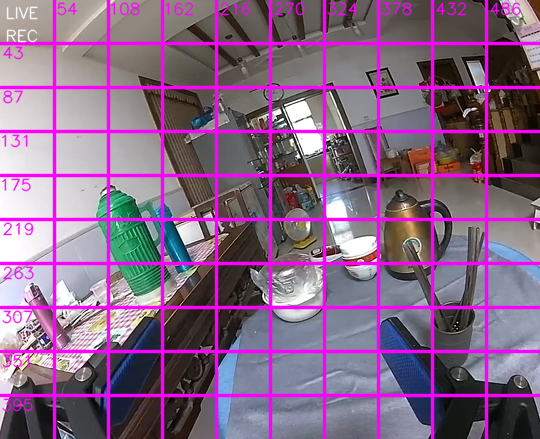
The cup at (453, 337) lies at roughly 0.297m from the camera.
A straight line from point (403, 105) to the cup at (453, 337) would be 4.973m long.
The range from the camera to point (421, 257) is 0.597m.
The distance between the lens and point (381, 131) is 4.228m.
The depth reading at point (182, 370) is 0.468m.
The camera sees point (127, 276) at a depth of 0.615m.
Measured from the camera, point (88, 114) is 1.578m away.
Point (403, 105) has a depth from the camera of 4.060m.
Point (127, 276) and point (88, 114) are 1.771m apart.
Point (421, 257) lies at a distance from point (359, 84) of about 4.584m.
